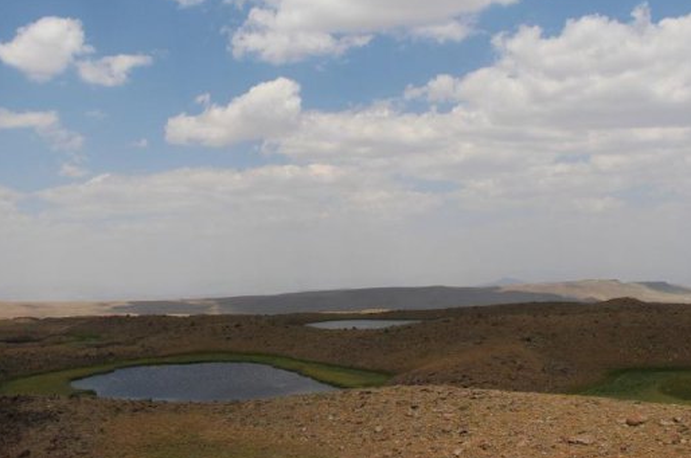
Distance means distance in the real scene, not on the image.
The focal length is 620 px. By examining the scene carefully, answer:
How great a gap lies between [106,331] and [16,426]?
1817 inches

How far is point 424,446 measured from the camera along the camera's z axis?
28.3 metres

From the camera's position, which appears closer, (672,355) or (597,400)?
(597,400)

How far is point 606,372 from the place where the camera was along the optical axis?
4522cm

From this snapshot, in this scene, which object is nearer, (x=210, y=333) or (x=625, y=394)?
(x=625, y=394)

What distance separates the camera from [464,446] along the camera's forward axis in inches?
1085

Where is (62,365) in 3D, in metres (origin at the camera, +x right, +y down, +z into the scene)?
(-26.00, 12.64, 55.39)

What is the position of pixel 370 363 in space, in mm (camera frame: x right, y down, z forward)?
(2117, 11698, 53515)

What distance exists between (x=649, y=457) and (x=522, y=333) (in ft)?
98.7

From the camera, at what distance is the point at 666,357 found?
46.0m

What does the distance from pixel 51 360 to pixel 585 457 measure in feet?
160

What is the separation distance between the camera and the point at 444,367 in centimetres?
4638

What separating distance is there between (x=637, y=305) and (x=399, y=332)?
3395 cm

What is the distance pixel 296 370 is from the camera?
52654mm

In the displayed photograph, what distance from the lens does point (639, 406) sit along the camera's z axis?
1153 inches

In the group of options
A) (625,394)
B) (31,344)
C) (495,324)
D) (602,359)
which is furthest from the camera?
(31,344)

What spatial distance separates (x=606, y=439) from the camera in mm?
25691

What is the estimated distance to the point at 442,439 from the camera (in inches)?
1129

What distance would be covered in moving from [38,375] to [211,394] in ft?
59.1

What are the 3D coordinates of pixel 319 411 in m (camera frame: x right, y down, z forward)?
(-1.49, 10.30, 34.55)

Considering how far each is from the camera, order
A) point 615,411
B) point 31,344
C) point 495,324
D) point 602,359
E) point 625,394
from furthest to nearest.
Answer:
point 31,344
point 495,324
point 602,359
point 625,394
point 615,411

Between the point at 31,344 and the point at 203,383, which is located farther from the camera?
the point at 31,344

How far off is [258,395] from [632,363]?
27.6 meters
